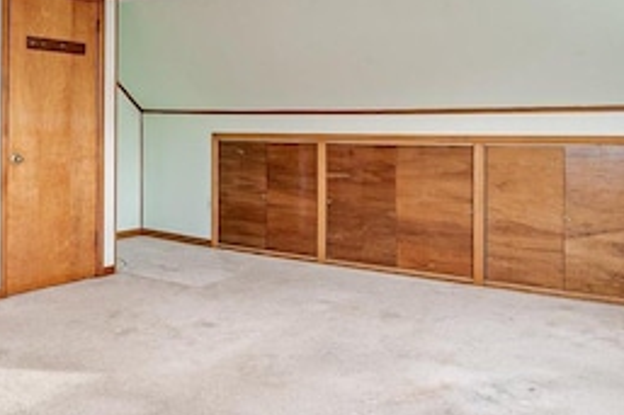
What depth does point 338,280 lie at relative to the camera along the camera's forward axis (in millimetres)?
5049

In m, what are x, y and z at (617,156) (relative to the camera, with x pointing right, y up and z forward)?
(1.79, 0.33, 4.50)

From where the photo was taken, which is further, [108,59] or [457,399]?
[108,59]

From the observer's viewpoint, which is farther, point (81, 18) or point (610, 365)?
point (81, 18)

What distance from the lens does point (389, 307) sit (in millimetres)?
4382

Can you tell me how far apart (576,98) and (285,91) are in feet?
6.62

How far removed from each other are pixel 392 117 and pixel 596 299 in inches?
67.5

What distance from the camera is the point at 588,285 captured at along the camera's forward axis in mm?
4654

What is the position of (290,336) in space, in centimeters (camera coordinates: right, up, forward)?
(-14, -64, 374)

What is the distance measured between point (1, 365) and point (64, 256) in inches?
61.3

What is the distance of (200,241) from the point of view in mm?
6201

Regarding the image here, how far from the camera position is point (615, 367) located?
345 centimetres

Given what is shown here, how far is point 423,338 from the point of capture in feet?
12.4

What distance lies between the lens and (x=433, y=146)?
5049 millimetres

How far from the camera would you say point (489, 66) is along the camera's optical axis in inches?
177

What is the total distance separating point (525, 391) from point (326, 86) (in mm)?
2726

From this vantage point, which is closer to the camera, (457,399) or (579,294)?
(457,399)

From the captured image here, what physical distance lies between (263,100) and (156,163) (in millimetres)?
1399

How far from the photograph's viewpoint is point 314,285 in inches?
193

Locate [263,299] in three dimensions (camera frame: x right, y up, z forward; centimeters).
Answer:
(-32, -55, 447)

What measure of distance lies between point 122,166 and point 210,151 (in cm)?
92

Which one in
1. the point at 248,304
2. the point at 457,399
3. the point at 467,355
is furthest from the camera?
the point at 248,304

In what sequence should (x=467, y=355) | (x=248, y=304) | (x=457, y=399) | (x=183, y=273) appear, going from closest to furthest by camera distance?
(x=457, y=399) < (x=467, y=355) < (x=248, y=304) < (x=183, y=273)
